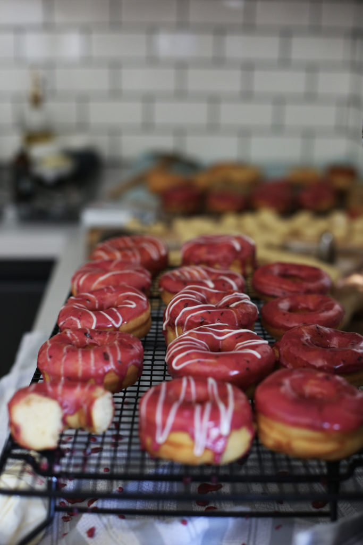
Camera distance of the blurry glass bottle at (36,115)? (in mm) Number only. 2012
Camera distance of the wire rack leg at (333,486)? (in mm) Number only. 762
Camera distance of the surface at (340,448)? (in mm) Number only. 754
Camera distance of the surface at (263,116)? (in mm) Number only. 2097
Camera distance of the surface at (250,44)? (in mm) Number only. 2031
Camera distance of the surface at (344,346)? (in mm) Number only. 864
